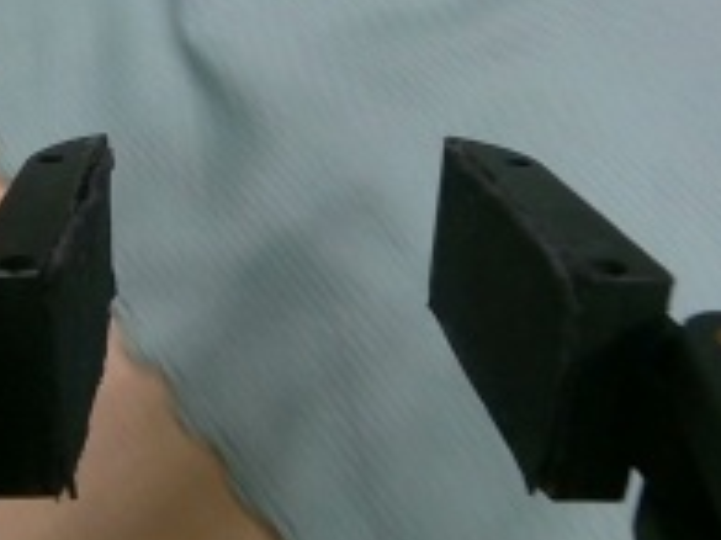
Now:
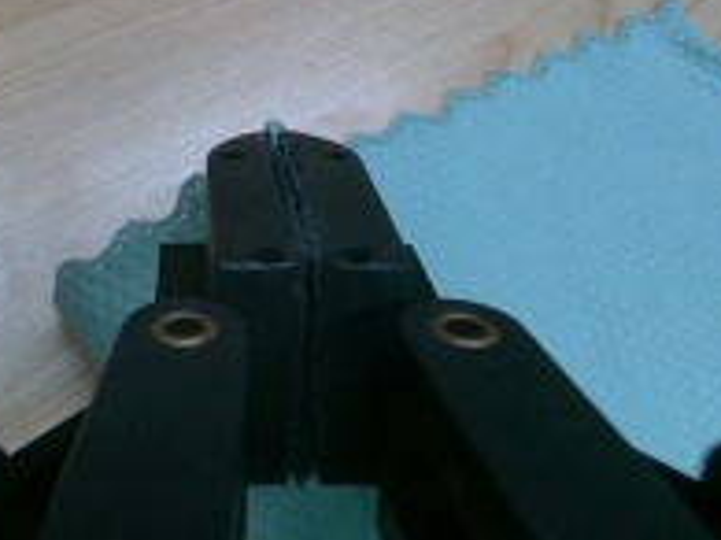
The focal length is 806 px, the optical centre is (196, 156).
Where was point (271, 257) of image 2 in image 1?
on the gripper
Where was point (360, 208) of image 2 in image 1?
on the gripper
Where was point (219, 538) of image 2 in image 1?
on the gripper
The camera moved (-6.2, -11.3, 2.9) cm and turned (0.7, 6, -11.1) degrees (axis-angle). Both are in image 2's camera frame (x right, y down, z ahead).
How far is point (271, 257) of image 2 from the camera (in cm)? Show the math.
Match in image 1: it moves with the camera, so can't triangulate
Depth ≈ 8.3 cm
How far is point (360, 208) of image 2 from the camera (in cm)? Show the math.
Match in image 1: it moves with the camera, so can't triangulate
Depth ≈ 9.0 cm
